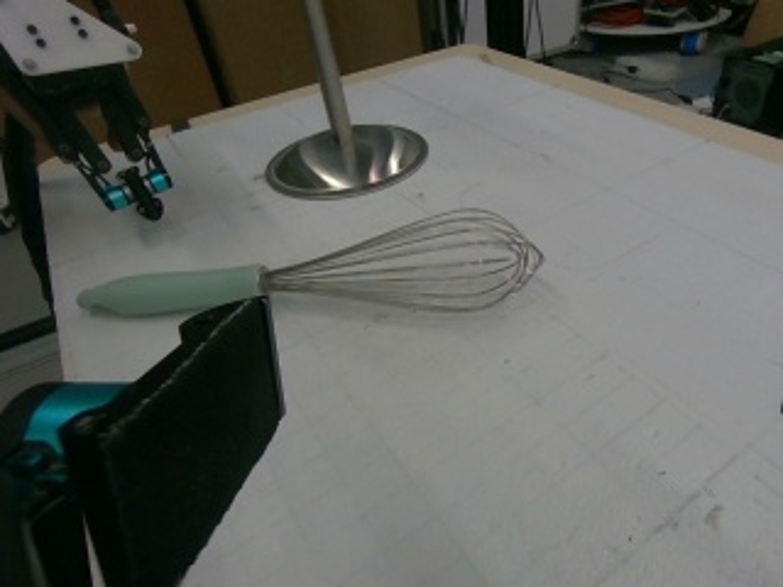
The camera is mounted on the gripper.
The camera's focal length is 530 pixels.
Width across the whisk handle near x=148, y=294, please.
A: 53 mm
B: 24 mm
B
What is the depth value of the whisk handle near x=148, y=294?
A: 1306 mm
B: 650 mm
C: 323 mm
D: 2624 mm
C
